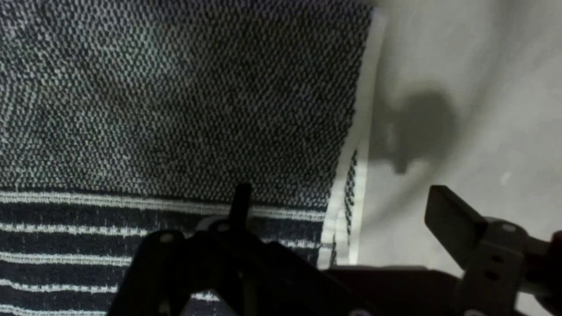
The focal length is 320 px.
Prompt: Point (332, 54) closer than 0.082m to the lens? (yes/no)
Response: No.

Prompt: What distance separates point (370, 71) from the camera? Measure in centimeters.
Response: ~17.1cm.

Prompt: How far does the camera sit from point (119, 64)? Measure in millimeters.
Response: ~170mm.

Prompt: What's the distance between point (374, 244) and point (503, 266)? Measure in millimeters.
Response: ~129mm.

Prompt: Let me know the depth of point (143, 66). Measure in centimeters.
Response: ~17.2cm.

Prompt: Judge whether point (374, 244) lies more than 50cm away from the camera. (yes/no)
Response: No.

